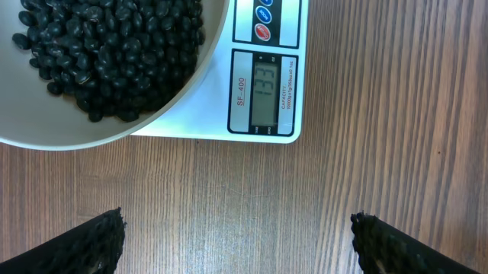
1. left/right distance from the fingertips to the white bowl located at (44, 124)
Left: 11.7 centimeters.
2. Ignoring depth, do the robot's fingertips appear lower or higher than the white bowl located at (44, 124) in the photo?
Lower.
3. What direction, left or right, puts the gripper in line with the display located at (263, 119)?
Right.
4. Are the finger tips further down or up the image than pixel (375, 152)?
Down.
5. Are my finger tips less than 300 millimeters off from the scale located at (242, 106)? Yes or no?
Yes.
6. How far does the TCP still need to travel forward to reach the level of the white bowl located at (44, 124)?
6.2 centimeters.
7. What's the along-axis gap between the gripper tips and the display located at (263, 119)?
11.8 centimeters.
